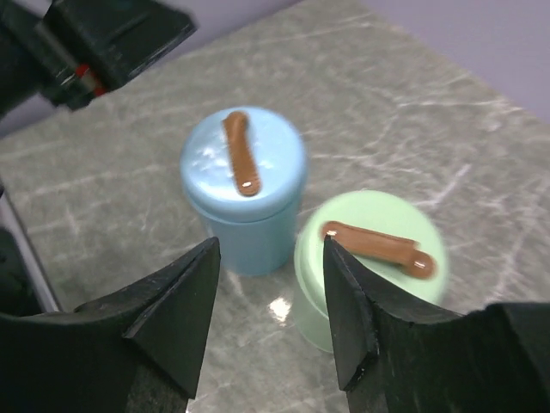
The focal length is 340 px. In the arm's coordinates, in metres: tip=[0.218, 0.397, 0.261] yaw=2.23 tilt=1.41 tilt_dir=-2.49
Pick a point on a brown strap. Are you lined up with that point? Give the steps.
Brown strap: pixel (235, 124)
Where the gripper would land if lowered vertically: (277, 339)
Gap right in the image ~ -0.032 m
Gap up in the image ~ 0.135 m
Image right, in the arm's axes = (cos(yaw), sin(yaw)) = (cos(2.23), sin(2.23)) = (-0.612, 0.790)
Image up, in the arm's axes = (-sin(yaw), cos(yaw)) = (-0.790, -0.612)
Move = gap right * image right + gap up * image up = -0.032 * (-0.612, 0.790) + 0.135 * (-0.790, -0.612) = (-0.087, -0.108) m
Goal = tip + move = (0.218, 0.397) + (-0.087, -0.108) = (0.131, 0.289) m
Distance to move = sqrt((-0.087)**2 + (-0.108)**2) = 0.139 m
Lined up (within 0.02 m)? 0.139 >= 0.02, so no
